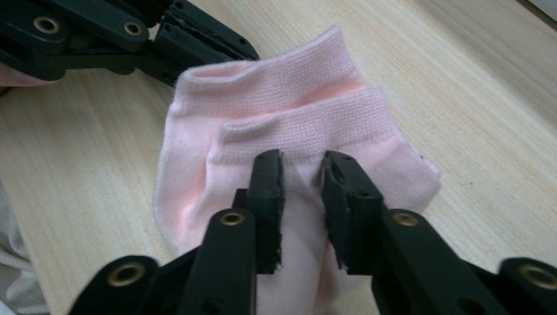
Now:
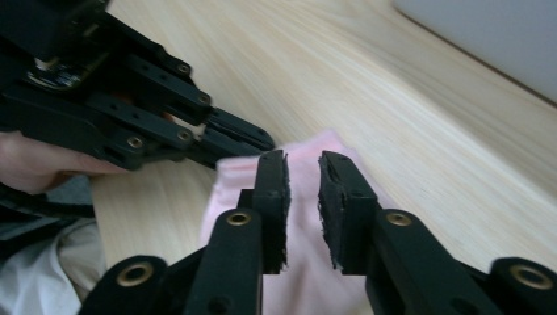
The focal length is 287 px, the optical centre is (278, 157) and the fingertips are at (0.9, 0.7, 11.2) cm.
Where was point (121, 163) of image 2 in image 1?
[21, 63]
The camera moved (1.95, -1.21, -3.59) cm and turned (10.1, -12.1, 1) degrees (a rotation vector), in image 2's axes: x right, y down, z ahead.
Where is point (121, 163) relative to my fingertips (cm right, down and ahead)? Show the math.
Match in image 1: (21, 63)
Lens distortion: small
With the camera's turn undone = (21, 63) rotated by (-10.1, 12.1, -1) degrees = (120, 129)
Parallax in y = 129 - 163 = -34 px
Pixels from centre = 129 - 157 = -28 px
Depth = (focal length * move down - pixels from centre * move ahead) / parallax = (287 * (-1.21) - (-28) * (-3.59)) / (-34) = (-347.27 - 100.52) / (-34) = -447.79 / (-34) = 13.2 cm
Right of the camera = (x - centre x) * depth / focal length = (121 - 278) * 13.2 / 287 = -7.2 cm
Down from the camera = (y - centre y) * depth / focal length = (163 - 157) * 13.2 / 287 = 0.3 cm
Offset = (right, down, depth) - fingertips = (-7.2, 0.3, 13.2) - (0.9, 0.7, 11.2) = (-8.1, -0.4, 2.0) cm
Would closing now pinch that exact spot? no
